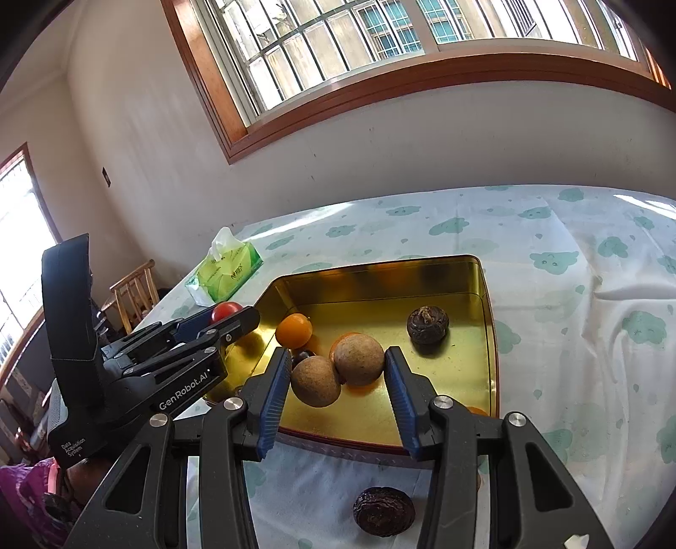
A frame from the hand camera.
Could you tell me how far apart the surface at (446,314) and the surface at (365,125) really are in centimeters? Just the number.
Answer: 55.0
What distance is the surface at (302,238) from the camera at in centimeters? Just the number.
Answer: 52.6
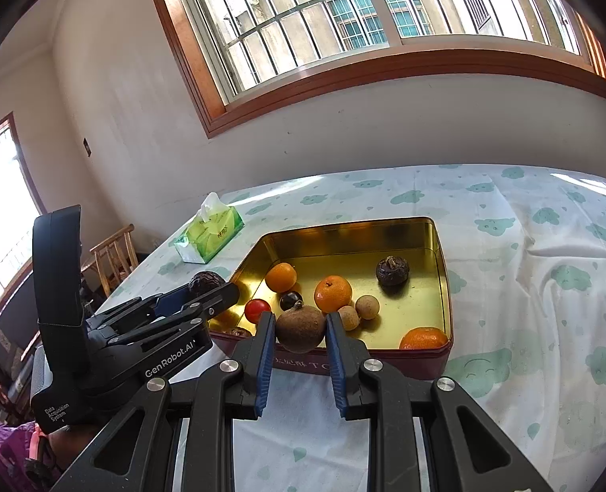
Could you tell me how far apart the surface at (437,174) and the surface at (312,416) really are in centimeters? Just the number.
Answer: 49.4
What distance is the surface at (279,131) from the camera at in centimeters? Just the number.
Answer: 74.7
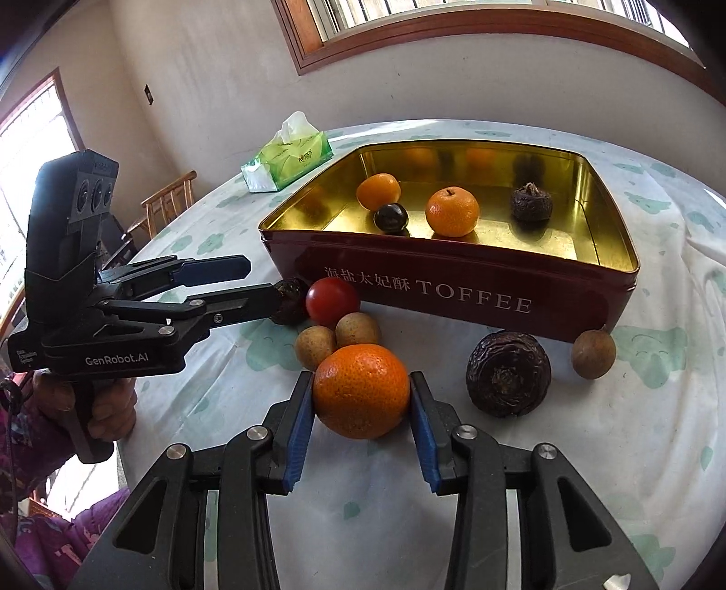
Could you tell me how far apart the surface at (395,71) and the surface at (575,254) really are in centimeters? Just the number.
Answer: 70.0
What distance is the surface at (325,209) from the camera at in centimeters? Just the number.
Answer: 24.7
